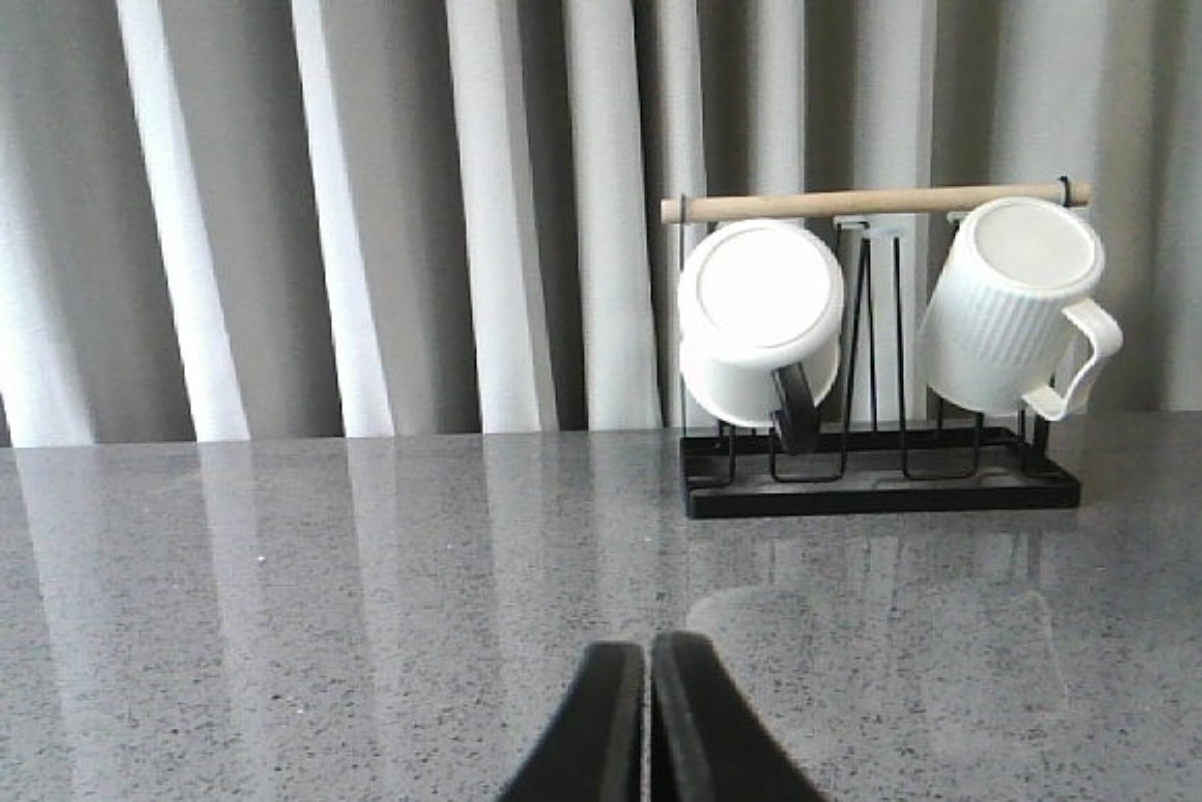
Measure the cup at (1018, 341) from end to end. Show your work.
Physical size ≈ 11.6 cm
Opposite edges: (991, 413), (1068, 212)
Apparent size = √((1068 - 991)² + (413 - 212)²) = 215 px
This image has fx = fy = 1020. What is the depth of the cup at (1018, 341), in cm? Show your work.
Depth = focal length · physical size / apparent size = 1020 · 11.6 / 215 = 55.0 cm
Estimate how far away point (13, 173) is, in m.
0.731
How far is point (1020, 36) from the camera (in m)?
0.718
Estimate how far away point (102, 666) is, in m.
0.441
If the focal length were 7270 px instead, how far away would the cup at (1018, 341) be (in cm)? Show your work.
Depth = focal length · physical size / apparent size = 7270 · 11.6 / 215 = 392.2 cm
